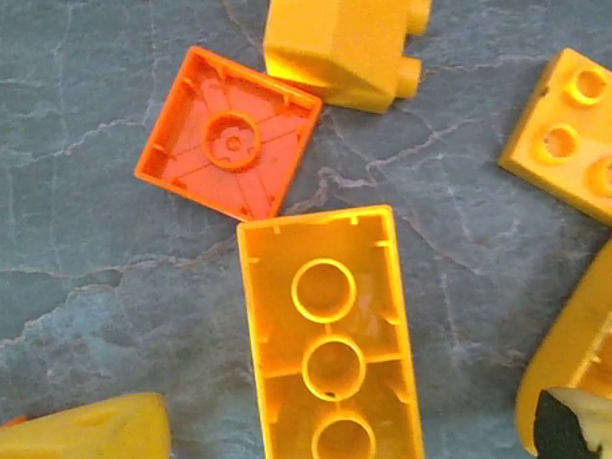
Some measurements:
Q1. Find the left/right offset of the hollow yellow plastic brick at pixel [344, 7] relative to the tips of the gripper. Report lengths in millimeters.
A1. left 1 mm

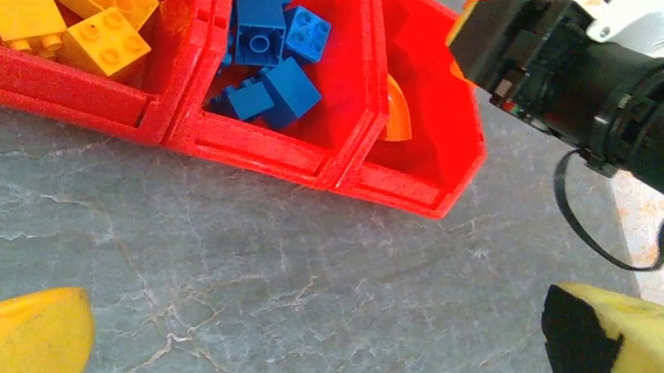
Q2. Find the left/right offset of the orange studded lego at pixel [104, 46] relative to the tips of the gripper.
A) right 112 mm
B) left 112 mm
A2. B

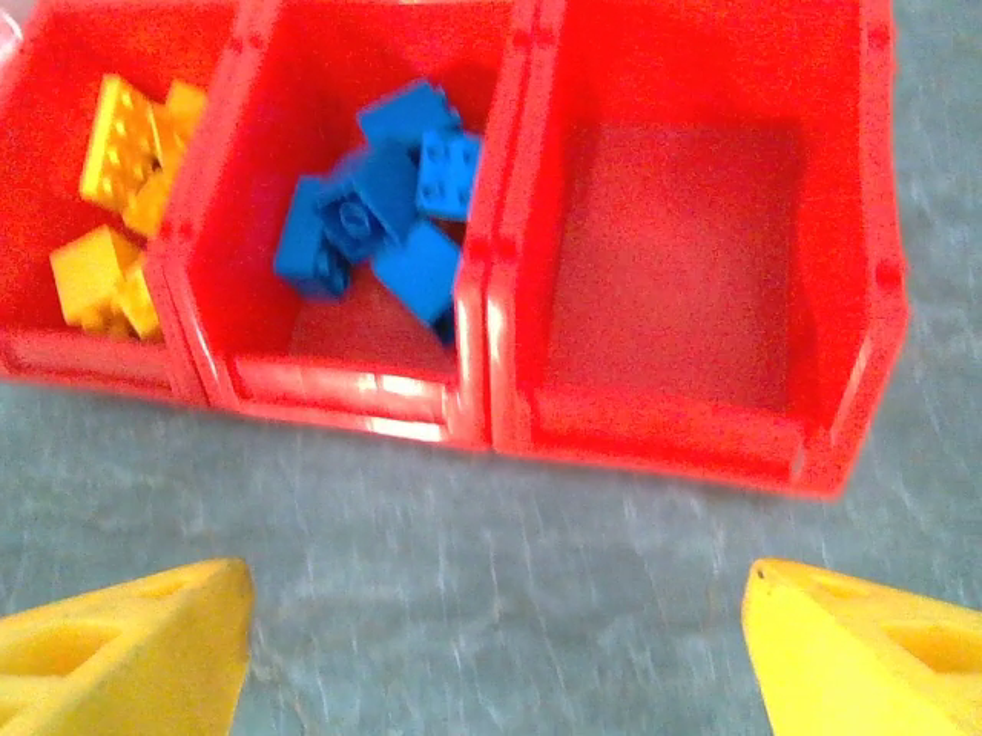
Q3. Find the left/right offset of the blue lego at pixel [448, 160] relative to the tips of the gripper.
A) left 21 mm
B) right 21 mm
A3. A

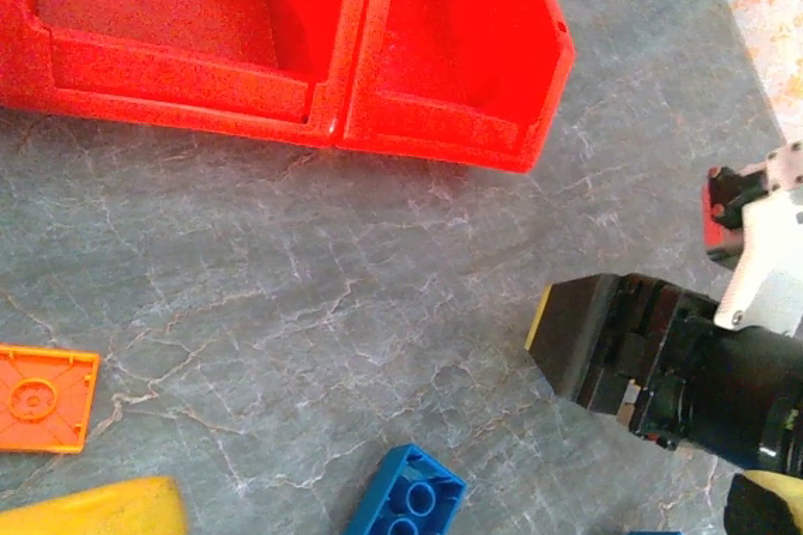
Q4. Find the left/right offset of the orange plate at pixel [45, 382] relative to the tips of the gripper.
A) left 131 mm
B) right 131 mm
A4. A

